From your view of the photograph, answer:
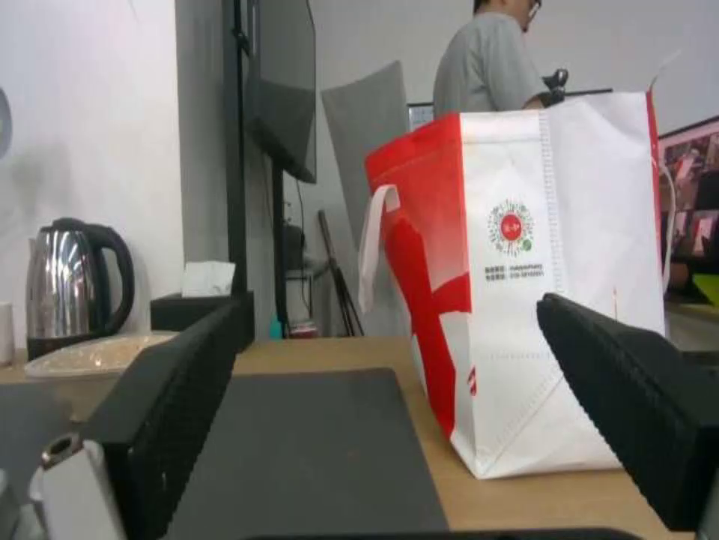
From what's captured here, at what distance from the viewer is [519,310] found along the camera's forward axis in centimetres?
37.1

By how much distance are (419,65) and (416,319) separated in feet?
8.93

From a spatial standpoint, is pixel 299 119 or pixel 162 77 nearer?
pixel 162 77

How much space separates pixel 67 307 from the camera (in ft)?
2.52

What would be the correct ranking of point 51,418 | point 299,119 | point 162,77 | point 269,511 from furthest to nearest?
point 299,119 > point 162,77 > point 51,418 > point 269,511

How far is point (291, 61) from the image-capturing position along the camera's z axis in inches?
48.05

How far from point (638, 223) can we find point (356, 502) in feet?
1.18

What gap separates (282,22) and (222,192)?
439 mm

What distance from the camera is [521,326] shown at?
1.220ft

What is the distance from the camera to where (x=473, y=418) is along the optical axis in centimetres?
38.0

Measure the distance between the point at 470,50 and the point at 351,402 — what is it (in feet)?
3.28

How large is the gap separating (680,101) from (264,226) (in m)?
3.16

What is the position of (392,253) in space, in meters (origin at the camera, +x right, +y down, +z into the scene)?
(0.036, -0.016, 0.454)

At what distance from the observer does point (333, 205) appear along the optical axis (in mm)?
3036

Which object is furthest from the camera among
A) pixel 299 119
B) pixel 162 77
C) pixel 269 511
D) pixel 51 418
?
pixel 299 119

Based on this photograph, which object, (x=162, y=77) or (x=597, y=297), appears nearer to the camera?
(x=597, y=297)

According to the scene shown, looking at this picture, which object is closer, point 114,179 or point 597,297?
point 597,297

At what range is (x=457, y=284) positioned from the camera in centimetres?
38.2

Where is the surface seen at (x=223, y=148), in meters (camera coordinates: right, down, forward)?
(-0.447, -0.294, 1.134)

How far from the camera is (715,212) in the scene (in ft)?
3.59

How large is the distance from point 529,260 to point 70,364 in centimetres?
64.0

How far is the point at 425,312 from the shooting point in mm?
417

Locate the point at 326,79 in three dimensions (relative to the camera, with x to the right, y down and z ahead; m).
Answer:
(-0.290, -1.144, 2.832)
